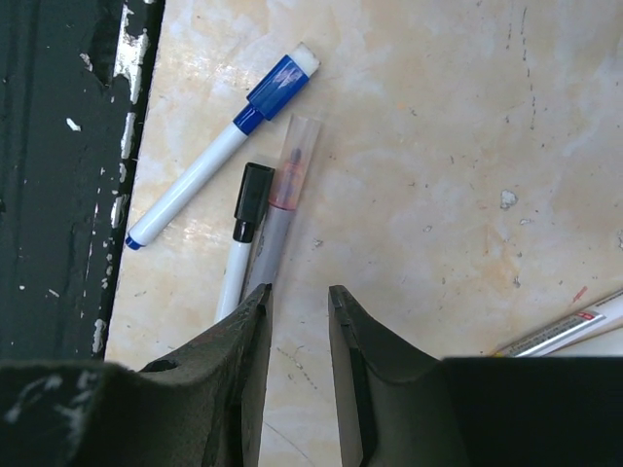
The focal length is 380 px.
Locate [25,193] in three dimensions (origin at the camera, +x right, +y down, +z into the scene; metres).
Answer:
(-0.123, -0.019, 0.162)

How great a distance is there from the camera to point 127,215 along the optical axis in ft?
0.561

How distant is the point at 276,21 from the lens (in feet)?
0.492

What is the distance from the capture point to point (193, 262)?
17.7 centimetres

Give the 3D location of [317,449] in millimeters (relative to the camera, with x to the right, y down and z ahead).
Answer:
(4, 120, 213)

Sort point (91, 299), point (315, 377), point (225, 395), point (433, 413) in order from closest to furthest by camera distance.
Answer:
point (433, 413) < point (225, 395) < point (91, 299) < point (315, 377)

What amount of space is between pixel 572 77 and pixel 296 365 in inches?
7.23

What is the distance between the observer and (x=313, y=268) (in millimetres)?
181

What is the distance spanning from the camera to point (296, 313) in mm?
188

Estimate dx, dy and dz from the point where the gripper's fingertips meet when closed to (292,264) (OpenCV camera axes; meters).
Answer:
(-0.005, -0.007, 0.031)

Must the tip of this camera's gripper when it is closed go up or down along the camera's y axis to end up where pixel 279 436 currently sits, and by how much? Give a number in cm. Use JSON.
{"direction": "down", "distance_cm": 9.0}

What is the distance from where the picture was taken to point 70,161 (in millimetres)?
159

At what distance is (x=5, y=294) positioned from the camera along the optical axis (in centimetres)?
17.4

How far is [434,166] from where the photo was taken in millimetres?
170

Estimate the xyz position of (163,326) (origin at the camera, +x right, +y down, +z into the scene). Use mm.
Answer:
(-73, 44, 186)

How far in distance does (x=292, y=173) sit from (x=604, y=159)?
0.143m

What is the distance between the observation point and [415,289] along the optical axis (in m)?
0.187

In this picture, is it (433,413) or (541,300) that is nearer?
(433,413)

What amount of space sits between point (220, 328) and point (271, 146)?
0.300 ft

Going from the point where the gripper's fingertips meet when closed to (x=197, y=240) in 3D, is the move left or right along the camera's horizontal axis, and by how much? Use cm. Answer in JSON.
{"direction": "left", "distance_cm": 4.8}

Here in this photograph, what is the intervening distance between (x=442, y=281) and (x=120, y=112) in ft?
0.536

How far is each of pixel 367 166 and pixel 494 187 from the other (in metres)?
0.060

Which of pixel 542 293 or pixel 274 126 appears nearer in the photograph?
pixel 274 126

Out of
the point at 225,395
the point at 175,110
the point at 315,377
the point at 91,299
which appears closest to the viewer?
the point at 225,395

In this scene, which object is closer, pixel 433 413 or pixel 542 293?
pixel 433 413

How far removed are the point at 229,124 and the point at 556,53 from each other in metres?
0.141

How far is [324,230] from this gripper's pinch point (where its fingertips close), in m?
0.037
